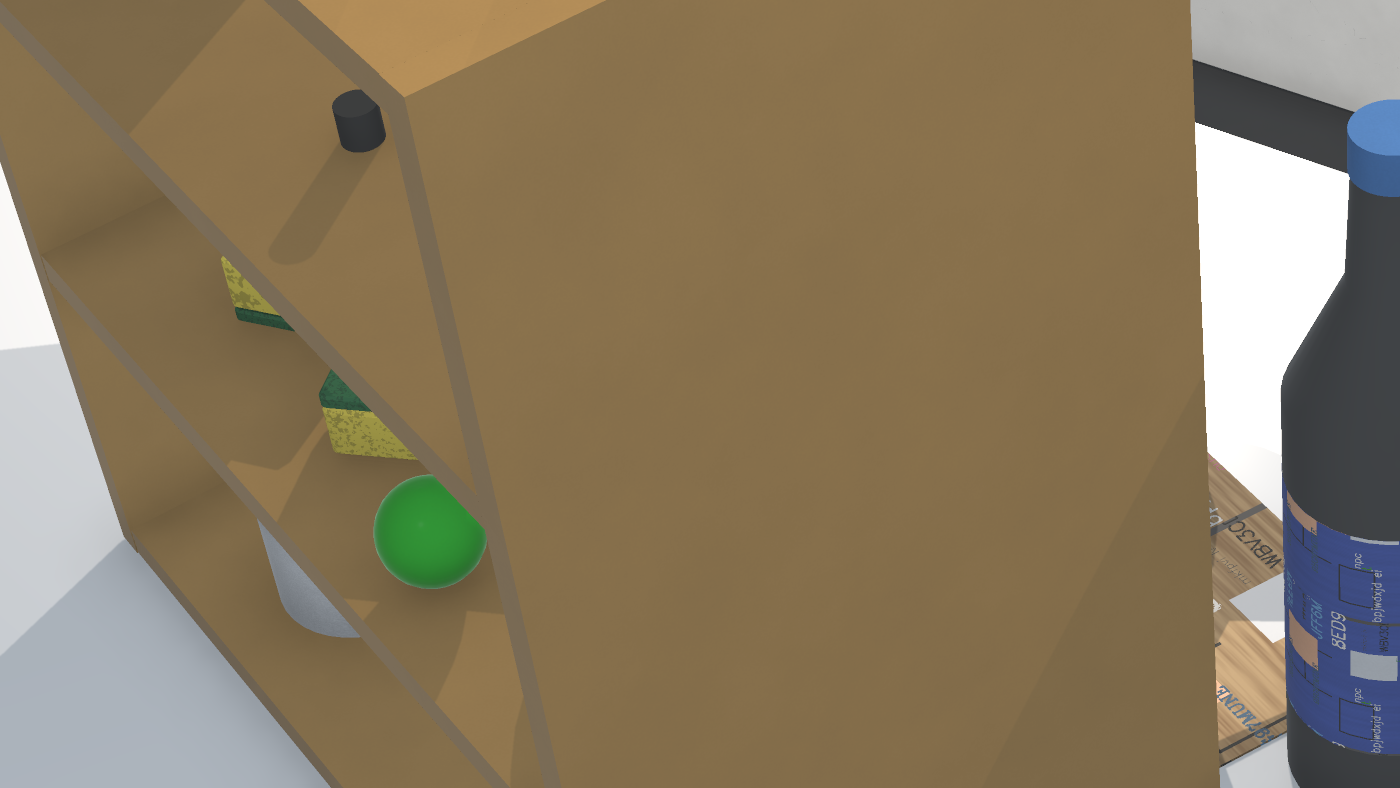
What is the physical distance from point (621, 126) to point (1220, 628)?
514 mm

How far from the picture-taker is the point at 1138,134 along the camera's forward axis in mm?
1061

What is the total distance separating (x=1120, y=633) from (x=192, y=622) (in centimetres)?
44.2

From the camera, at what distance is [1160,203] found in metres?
1.084

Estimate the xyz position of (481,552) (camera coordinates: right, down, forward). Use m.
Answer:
(-0.076, 0.055, 1.186)

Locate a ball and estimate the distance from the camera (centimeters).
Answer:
[427, 535], 117.1 centimeters

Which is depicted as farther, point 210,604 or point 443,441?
point 210,604

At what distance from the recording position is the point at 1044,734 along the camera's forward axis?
1.198 metres

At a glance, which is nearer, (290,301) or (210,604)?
(290,301)

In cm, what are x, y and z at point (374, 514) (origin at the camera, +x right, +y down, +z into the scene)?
(-11.7, 4.3, 123.1)

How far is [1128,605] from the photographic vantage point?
1.186 meters

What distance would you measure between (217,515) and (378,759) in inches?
6.76

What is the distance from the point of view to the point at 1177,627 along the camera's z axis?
3.968ft

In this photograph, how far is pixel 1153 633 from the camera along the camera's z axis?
3.947ft

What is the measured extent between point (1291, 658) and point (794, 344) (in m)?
0.325

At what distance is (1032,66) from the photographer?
3.340ft

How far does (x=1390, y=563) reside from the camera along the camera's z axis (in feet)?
3.897

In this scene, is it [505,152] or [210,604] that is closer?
[505,152]
